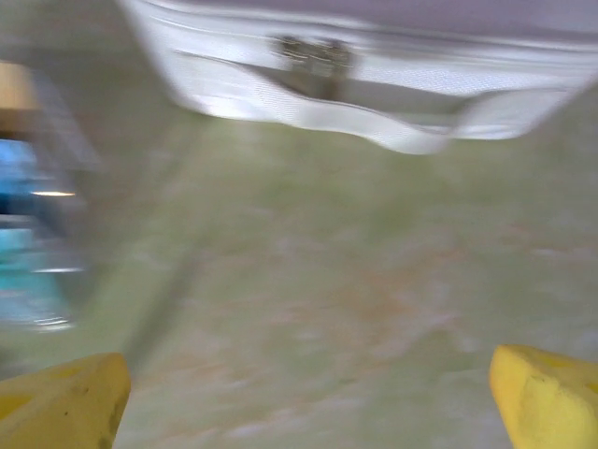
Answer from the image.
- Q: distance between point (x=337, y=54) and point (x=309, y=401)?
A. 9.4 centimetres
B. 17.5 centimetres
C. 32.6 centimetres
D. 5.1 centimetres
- B
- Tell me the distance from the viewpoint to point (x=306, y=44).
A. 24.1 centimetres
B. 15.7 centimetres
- B
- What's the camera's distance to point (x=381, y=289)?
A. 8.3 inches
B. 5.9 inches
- A
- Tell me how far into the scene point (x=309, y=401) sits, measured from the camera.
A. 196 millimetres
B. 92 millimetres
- A
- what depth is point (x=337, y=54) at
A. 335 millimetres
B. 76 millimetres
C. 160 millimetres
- C
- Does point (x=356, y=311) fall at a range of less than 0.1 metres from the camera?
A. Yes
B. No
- B
